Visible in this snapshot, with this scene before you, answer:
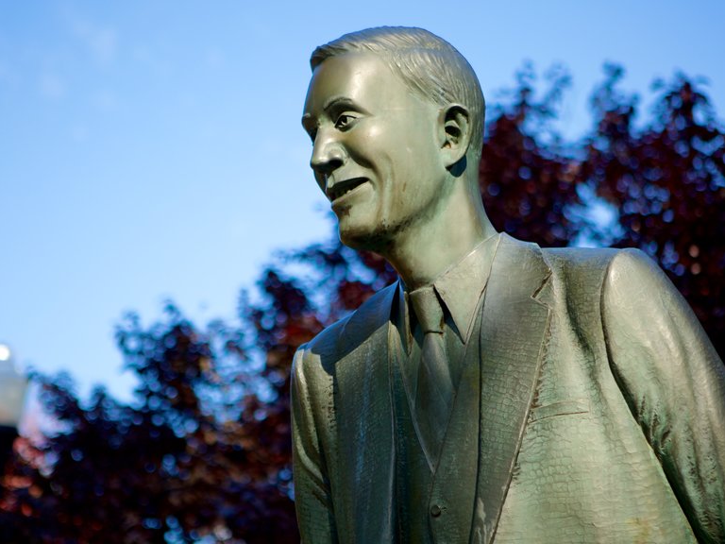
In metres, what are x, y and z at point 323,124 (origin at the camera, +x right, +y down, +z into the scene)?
(-0.10, -0.38, 3.50)

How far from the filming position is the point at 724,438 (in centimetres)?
308

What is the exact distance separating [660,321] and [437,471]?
25.0 inches

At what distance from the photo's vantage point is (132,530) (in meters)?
13.6

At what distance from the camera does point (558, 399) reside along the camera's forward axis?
3.18 meters

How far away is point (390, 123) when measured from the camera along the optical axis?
342cm

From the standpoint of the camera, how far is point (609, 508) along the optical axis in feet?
10.0

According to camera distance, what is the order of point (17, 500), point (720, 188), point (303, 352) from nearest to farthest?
point (303, 352)
point (720, 188)
point (17, 500)

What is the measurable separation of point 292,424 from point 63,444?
36.9 ft

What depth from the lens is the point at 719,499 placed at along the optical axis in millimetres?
3061

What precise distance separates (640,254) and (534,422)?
498 mm

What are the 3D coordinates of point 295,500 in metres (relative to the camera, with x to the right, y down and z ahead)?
(-0.19, 0.64, 3.76)

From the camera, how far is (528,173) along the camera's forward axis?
13.4m

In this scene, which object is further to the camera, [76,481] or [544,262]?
[76,481]

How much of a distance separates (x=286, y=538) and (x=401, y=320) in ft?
28.9

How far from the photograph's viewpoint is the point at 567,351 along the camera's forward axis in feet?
10.6

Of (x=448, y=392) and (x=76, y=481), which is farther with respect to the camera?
(x=76, y=481)

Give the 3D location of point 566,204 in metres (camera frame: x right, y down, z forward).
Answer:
(1.99, -0.66, 13.11)

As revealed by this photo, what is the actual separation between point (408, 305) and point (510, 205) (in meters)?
9.53

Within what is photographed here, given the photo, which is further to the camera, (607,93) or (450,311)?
(607,93)

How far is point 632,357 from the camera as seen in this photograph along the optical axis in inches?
124

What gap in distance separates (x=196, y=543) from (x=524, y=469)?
1095 cm

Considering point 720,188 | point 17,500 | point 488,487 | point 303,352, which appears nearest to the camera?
point 488,487
